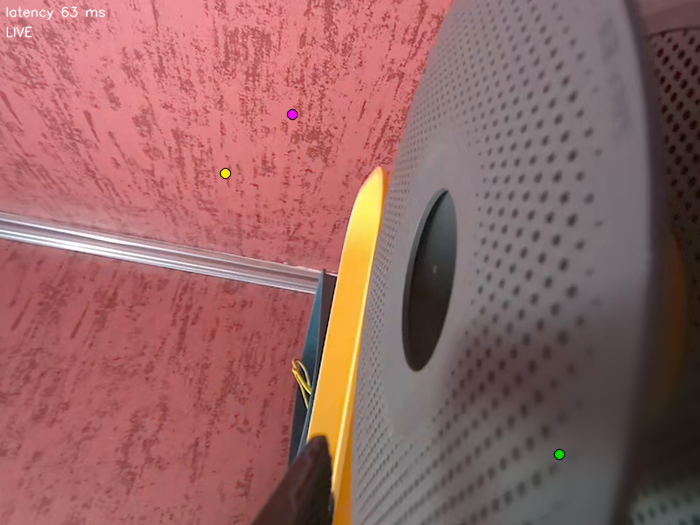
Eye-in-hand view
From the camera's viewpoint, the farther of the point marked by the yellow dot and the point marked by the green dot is the point marked by the yellow dot.
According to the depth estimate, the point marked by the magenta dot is 54.1 centimeters from the camera.
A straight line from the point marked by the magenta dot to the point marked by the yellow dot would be 18.0 centimeters long.
